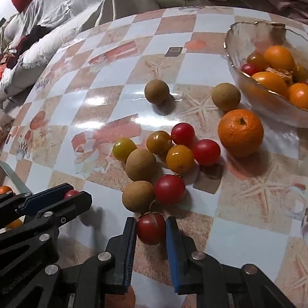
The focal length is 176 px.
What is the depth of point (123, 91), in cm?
19.5
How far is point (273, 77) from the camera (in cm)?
9.8
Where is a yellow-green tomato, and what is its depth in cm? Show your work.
Pixel: (124, 148)
Edges: (115, 158), (131, 139)
Apparent size = sqrt((131 - 115)**2 + (158 - 139)**2) = 25 px
Physical size ~ 2.2 cm
Distance from the camera = focal length * physical size / apparent size = 176 * 2.2 / 25 = 15.5 cm
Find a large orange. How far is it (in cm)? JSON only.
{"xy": [240, 132], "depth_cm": 10.6}
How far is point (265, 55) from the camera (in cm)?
11.7
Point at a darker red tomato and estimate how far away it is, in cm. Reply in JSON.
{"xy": [151, 231], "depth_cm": 11.5}
